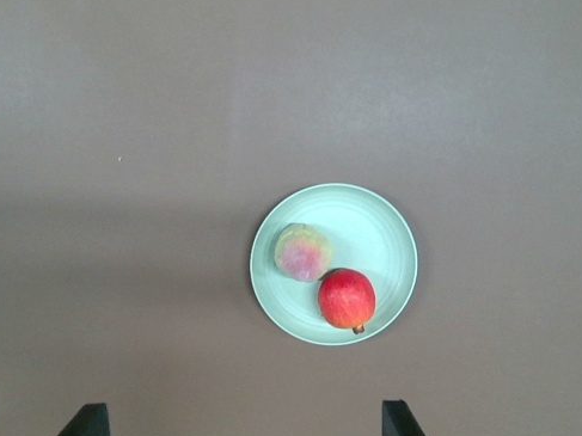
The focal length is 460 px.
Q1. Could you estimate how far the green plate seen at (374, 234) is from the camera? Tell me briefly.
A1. It's about 639 millimetres away.

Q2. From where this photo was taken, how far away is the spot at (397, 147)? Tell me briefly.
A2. 625 millimetres.

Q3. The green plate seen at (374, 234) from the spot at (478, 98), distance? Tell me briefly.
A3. Close to 221 millimetres.

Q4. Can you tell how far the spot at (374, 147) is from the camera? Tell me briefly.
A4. Approximately 626 millimetres.

